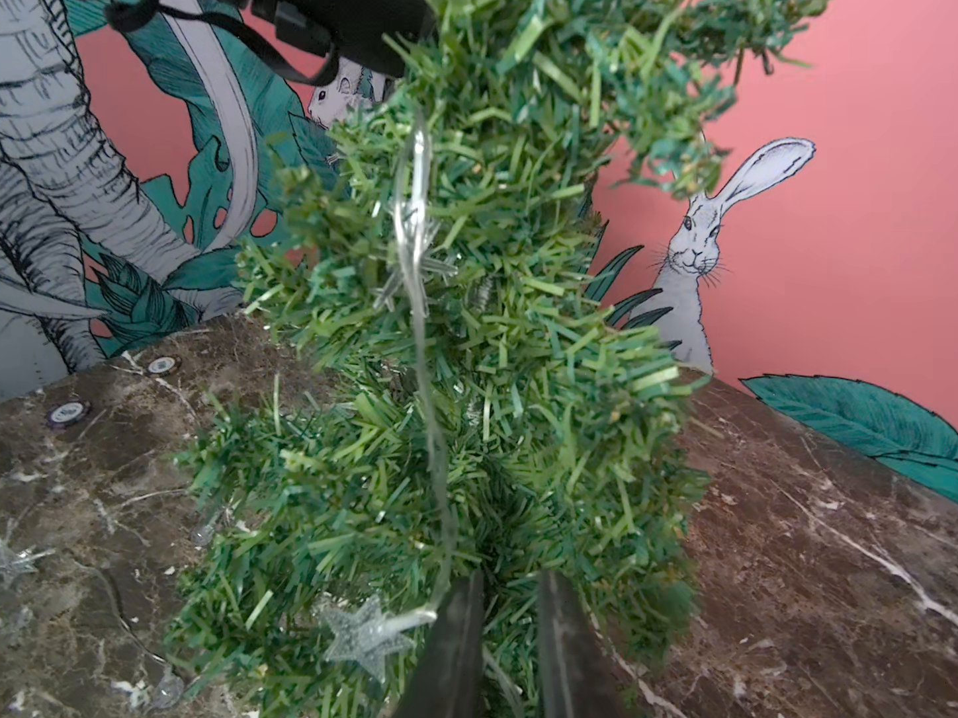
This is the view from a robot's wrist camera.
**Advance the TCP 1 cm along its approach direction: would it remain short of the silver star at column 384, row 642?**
yes

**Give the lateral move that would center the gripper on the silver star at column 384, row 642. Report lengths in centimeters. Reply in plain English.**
The lateral offset of the silver star at column 384, row 642 from the gripper fingertips is 3.8 cm left.

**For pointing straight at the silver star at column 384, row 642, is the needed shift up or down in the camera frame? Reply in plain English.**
In the camera picture, the jaws need to travel toward the silver star at column 384, row 642 by going down.

